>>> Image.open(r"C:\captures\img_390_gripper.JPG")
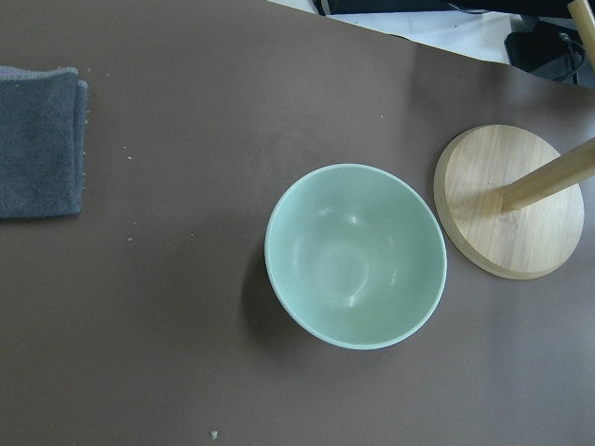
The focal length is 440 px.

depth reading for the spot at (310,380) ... 34 cm
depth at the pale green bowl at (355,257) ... 36 cm
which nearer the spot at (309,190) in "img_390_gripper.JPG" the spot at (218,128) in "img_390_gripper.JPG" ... the spot at (309,190) in "img_390_gripper.JPG"
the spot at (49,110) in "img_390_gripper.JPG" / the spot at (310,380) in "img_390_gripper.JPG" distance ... 29 cm
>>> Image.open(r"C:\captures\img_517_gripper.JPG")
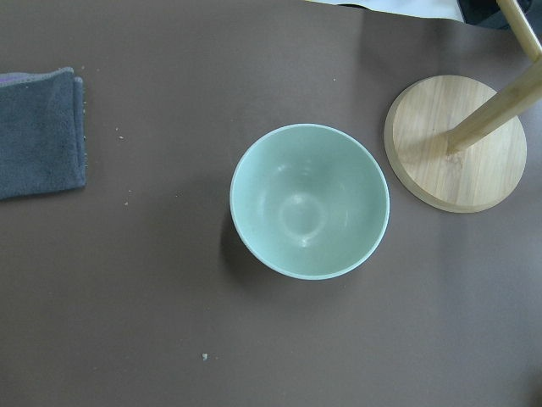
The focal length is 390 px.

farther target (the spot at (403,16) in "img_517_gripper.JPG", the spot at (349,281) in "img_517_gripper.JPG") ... the spot at (403,16) in "img_517_gripper.JPG"
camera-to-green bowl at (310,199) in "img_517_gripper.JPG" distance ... 37 cm
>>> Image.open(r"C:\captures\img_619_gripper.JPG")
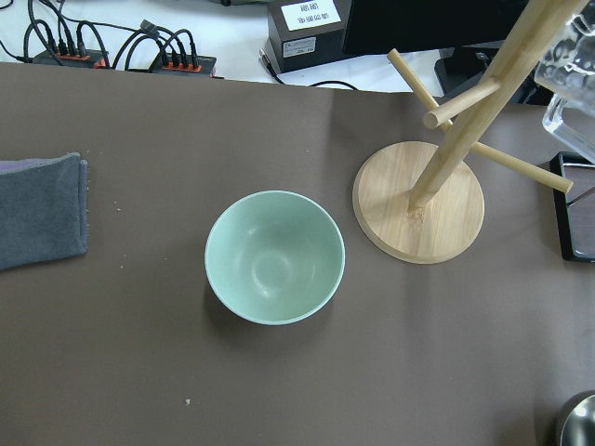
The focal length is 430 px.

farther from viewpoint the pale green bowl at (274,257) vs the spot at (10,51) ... the spot at (10,51)
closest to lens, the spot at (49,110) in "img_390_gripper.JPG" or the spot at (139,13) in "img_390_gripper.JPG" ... the spot at (49,110) in "img_390_gripper.JPG"
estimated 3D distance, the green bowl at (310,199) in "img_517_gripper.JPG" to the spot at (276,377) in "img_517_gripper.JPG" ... 16 cm
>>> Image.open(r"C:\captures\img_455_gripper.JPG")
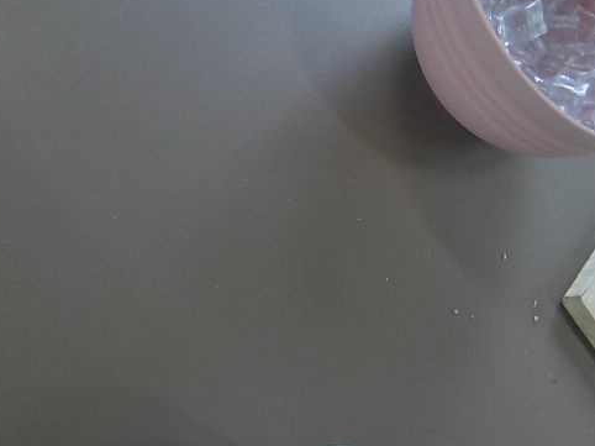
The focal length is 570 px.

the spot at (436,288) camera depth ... 36 cm
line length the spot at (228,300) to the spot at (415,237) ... 13 cm
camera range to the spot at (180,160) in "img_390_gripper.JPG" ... 36 cm
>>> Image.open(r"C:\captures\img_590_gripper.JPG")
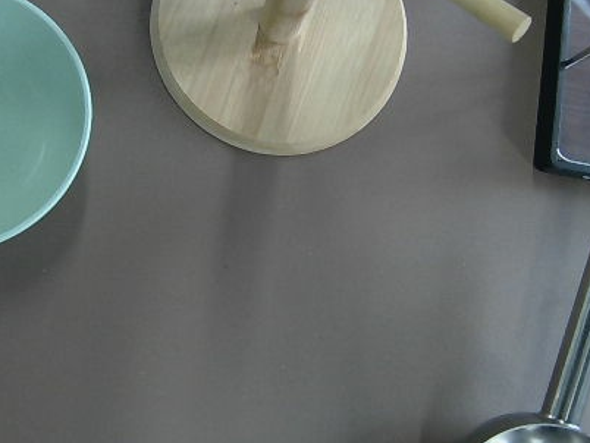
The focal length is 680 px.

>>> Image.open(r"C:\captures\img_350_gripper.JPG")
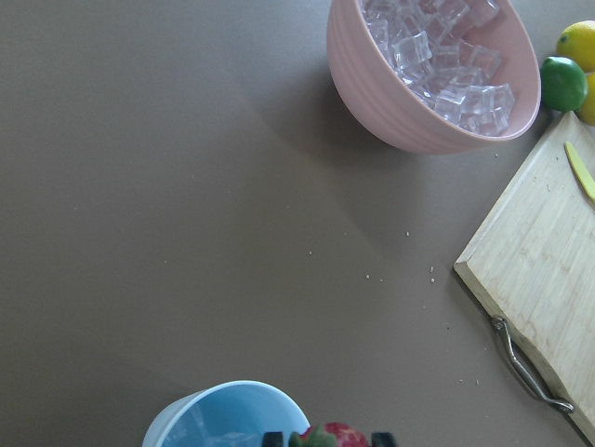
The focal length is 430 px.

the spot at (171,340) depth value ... 27 cm
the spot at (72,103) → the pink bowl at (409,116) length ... 23 cm
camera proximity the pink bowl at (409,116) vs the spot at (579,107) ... the pink bowl at (409,116)
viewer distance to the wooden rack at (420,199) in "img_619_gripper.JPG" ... 46 cm
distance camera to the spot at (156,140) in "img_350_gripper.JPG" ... 30 cm
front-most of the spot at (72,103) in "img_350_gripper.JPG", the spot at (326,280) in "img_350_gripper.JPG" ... the spot at (72,103) in "img_350_gripper.JPG"
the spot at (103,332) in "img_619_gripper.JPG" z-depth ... 43 cm
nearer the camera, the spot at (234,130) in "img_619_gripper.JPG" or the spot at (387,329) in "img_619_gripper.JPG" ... the spot at (387,329) in "img_619_gripper.JPG"
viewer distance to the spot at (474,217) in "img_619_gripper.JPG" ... 48 cm
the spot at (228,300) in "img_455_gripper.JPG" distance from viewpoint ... 30 cm
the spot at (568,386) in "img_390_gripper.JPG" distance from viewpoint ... 37 cm
